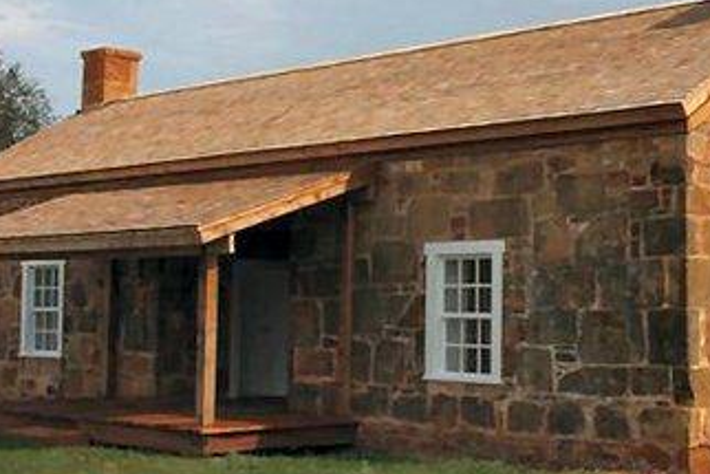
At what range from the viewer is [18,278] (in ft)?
73.6

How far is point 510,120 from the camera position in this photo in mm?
14723

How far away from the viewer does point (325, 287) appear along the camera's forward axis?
56.1 feet

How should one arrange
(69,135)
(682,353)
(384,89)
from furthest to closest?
(69,135) > (384,89) > (682,353)

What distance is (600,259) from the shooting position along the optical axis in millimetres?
14091

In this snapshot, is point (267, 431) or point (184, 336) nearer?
point (267, 431)

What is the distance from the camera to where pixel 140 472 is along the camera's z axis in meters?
14.1

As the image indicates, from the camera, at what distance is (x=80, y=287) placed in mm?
21187

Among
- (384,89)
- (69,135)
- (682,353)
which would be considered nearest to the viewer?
(682,353)

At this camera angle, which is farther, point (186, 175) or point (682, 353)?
point (186, 175)

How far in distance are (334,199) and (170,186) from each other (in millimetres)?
3302

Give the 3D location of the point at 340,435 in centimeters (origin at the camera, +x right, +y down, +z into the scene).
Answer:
(-15, 219, 1638)

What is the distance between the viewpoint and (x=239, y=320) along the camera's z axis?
64.2ft

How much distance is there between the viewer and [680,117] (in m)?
13.3

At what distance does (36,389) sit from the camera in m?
21.9

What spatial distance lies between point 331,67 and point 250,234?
442cm

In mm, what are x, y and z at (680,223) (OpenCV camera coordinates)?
(3021, -119, 13471)

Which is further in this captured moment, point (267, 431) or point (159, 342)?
point (159, 342)

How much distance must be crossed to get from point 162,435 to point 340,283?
8.56 ft

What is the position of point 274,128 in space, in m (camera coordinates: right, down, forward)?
(-1.02, -1.38, 18.80)

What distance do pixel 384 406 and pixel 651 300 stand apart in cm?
378

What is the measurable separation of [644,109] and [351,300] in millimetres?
4600

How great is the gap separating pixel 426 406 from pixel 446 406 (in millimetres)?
292
